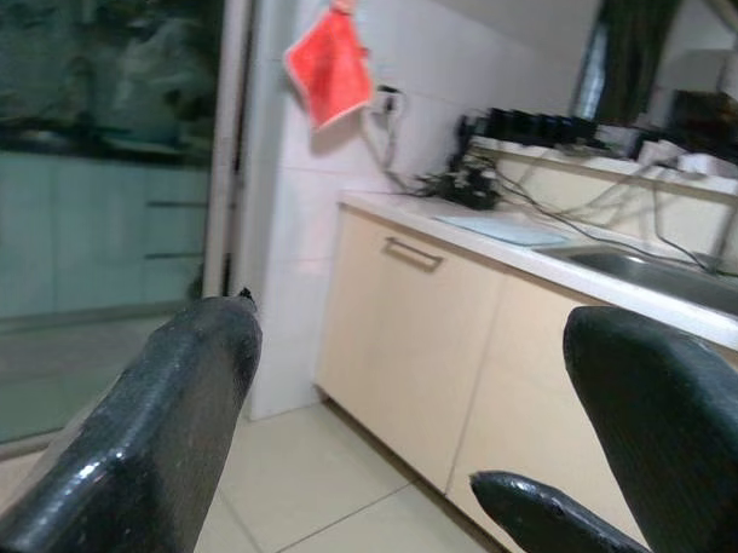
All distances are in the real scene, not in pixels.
1. How much distance lies between the spot at pixel (716,266) and the spot at pixel (226,88), point to point? No need to be exact.
119 cm
2. Find the distance between the spot at pixel (407,236) and the camera. No need to be exact.
118 cm
3. Does the gap between the lens and the spot at pixel (480,405) exceed 80 cm? Write 1 for yes and 0 for no.
1
